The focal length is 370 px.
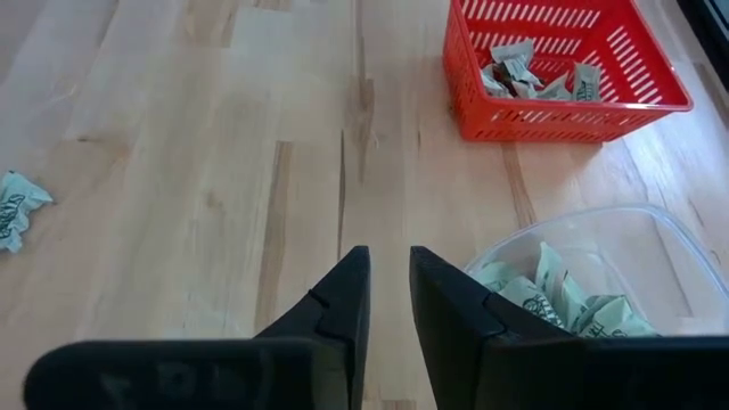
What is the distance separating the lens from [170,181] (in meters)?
0.23

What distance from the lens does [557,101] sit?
0.751 ft

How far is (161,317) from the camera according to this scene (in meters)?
0.19

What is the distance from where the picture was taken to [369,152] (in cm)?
25.6

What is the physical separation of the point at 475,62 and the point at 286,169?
0.447 feet

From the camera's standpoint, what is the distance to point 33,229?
7.90 inches

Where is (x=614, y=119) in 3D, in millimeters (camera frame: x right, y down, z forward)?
(171, -57, 249)

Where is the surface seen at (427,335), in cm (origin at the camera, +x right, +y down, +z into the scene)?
(1.6, 3.2, 9.1)

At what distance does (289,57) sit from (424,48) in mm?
111

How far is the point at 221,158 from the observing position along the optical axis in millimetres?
237

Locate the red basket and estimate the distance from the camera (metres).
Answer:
(566, 70), 0.316 metres

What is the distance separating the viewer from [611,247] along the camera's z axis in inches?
9.86

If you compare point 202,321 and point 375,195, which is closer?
point 202,321

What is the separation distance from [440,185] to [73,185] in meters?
0.22

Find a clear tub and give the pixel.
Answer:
[592,284]

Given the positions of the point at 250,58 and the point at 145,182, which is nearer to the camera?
the point at 145,182

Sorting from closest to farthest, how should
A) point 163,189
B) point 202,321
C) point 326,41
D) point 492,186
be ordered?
point 202,321 → point 163,189 → point 492,186 → point 326,41

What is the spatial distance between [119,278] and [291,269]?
9.0 centimetres

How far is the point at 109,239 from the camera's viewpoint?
0.671 ft
